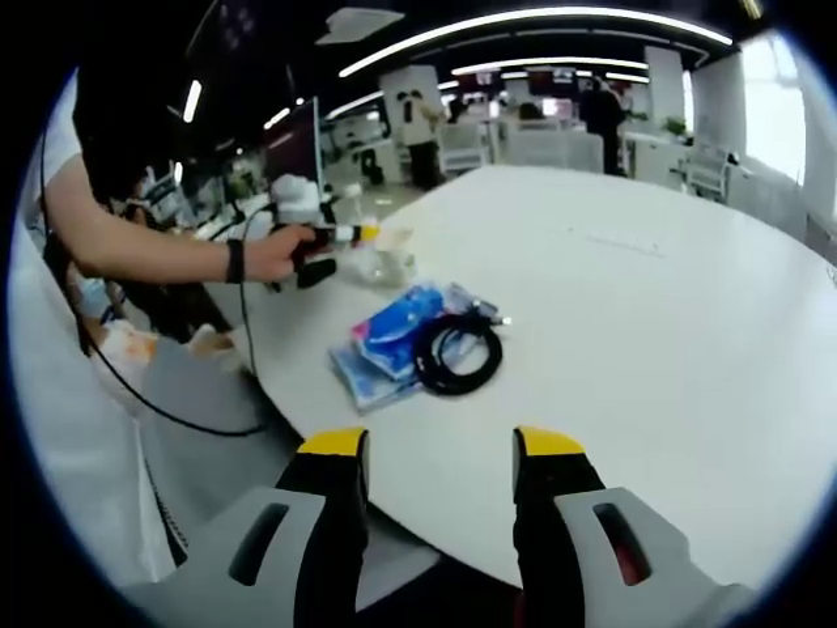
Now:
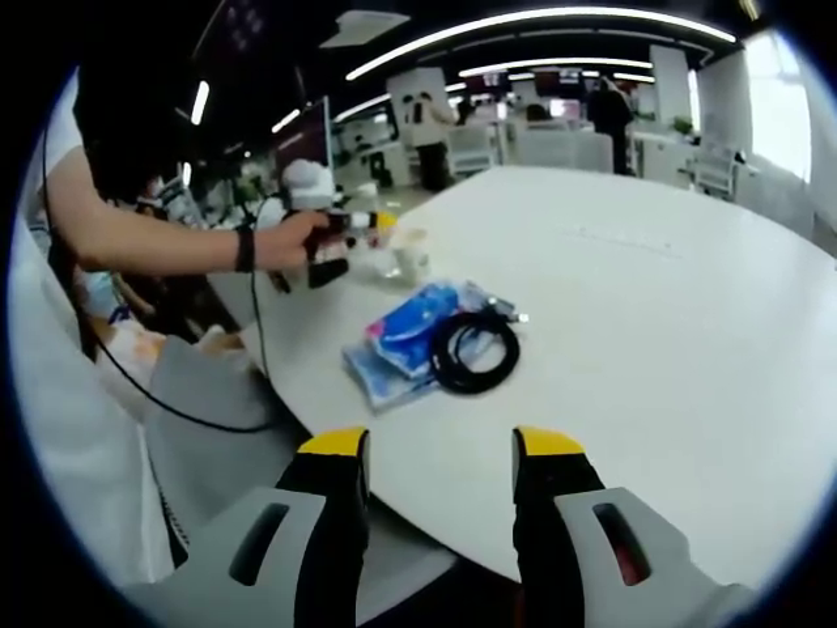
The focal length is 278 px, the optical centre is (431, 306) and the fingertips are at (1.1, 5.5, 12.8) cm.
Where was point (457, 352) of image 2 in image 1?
[440, 354]
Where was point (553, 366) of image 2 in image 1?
[537, 368]
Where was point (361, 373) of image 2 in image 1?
[347, 374]
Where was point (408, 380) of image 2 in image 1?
[393, 381]
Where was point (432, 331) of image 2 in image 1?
[416, 333]
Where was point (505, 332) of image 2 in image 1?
[488, 335]
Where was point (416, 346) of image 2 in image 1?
[400, 348]
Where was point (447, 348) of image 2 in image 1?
[431, 350]
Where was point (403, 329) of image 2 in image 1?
[388, 331]
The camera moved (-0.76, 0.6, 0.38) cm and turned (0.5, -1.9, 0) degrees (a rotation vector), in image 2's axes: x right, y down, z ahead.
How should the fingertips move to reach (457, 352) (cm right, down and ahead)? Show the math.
Same point in image 1: (440, 354)
Lens distortion: small
With the camera's turn undone = (440, 354) rotated by (-0.5, 1.9, 0) degrees = (449, 357)
Shift in x = 449 - 457 = -8 px, too small to triangulate
Estimated depth: about 31.2 cm
Right of the camera = (x - centre x) * depth / focal length = (457 - 431) * 31.2 / 278 = 2.9 cm
Down from the camera = (y - centre y) * depth / focal length = (352 - 306) * 31.2 / 278 = 5.2 cm
Offset = (right, down, depth) - fingertips = (2.9, 5.2, 31.2) - (1.1, 5.5, 12.8) = (1.8, -0.3, 18.4) cm
Is that point where the fingertips would close? no
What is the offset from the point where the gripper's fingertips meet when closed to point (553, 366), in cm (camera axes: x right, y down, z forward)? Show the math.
Same point in image 1: (537, 368)
Lens distortion: small
With the camera's turn undone = (537, 368) rotated by (-0.5, 1.9, 0) degrees = (548, 371)
Shift in x = 548 - 553 = -5 px, too small to triangulate
Estimated depth: about 28.5 cm
Right of the camera: about 13.7 cm
Down from the camera: about 6.8 cm
Offset = (right, down, depth) - fingertips = (13.7, 6.8, 28.5) - (1.1, 5.5, 12.8) = (12.6, 1.3, 15.7) cm
Is that point where the fingertips would close? no
